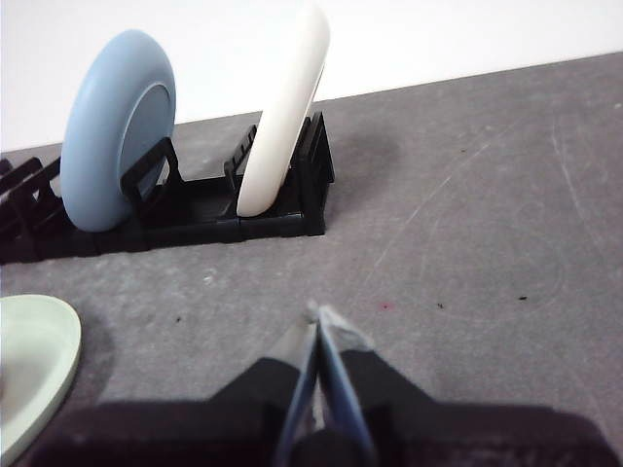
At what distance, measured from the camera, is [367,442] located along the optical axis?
0.071 m

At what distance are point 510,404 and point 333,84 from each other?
61.3cm

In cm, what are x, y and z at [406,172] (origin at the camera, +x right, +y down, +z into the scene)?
(9.4, -6.4, 47.1)

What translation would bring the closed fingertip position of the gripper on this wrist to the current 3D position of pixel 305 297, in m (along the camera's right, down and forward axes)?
(-0.011, 0.024, 0.200)

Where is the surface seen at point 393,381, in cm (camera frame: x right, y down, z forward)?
(1.5, 3.0, 8.7)

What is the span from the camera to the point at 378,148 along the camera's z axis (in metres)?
0.538

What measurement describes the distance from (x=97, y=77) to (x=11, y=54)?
1.909 feet

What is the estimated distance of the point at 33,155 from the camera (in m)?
0.807

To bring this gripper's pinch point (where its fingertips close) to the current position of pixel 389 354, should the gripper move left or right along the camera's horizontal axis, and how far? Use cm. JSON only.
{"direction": "right", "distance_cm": 4.4}

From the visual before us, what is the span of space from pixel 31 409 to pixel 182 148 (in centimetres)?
46.0

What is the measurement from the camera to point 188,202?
50.0 centimetres

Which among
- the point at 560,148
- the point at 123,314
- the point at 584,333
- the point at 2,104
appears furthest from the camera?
the point at 2,104

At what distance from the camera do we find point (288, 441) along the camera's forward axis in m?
0.081

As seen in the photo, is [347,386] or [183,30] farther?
[183,30]

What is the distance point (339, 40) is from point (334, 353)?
2.247 feet

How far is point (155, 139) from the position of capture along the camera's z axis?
0.464 metres

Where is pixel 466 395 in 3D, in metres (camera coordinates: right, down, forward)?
(0.080, 0.089, 0.239)

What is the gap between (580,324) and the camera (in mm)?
263

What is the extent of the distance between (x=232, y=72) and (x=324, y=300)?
541 millimetres

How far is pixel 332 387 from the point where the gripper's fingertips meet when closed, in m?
0.035

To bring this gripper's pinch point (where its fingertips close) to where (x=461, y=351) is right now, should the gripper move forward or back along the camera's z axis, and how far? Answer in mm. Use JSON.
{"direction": "forward", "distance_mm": 130}

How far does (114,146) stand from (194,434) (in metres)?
0.362

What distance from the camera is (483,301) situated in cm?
29.4

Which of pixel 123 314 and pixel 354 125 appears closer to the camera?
pixel 123 314

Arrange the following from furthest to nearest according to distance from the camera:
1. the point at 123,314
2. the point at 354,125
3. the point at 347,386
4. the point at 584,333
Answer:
the point at 354,125 → the point at 123,314 → the point at 584,333 → the point at 347,386

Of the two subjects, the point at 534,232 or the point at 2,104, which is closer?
the point at 534,232

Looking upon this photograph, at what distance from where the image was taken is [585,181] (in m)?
0.388
